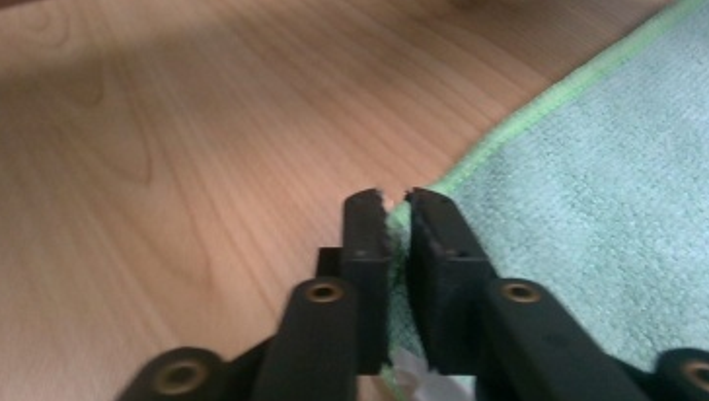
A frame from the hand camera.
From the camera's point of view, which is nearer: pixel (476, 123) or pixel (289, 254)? Pixel (289, 254) is nearer.
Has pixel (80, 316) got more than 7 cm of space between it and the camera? yes
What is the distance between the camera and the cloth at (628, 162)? 12.9 cm, roughly.
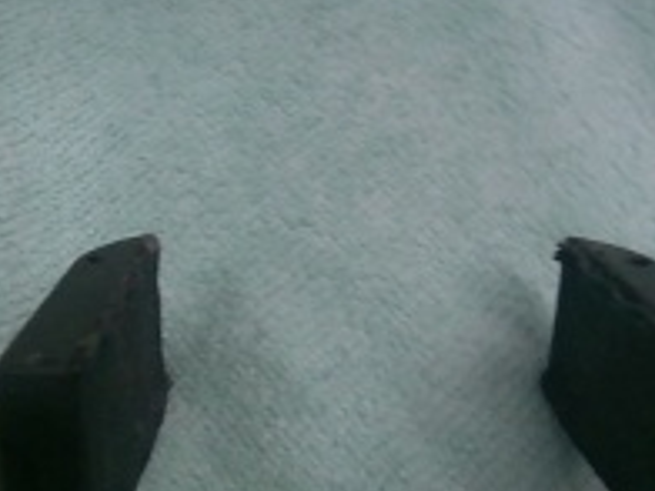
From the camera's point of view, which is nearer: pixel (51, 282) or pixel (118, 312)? Pixel (118, 312) is nearer.
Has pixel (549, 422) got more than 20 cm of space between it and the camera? no
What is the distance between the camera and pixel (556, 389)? 10.2 cm, roughly.
